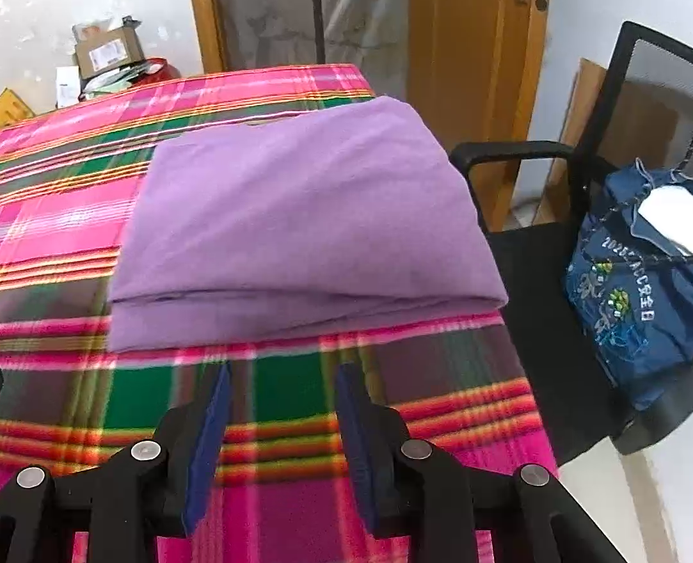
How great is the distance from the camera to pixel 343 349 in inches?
7.89

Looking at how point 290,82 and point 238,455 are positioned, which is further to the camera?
point 290,82

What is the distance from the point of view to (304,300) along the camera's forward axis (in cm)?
20.1

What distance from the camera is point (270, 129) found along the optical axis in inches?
10.52

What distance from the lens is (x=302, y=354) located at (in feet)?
0.647

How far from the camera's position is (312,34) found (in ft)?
4.626

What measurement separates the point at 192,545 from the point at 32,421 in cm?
11.5

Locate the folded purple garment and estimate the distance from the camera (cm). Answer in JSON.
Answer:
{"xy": [301, 217], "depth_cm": 21.6}

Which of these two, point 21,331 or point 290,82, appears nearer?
point 21,331

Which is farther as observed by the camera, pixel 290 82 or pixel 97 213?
pixel 290 82

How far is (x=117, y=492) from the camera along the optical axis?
2.23 inches

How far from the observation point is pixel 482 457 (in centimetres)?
16.3

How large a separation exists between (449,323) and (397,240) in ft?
0.177

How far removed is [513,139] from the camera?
75.3cm

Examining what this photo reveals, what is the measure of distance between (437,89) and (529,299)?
924mm

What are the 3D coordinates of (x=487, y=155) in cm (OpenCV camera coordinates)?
(24.6, -21.0, 62.2)

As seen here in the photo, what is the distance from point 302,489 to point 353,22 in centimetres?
171.2

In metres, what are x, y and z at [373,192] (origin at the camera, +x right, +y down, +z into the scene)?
(0.016, -0.052, 0.228)
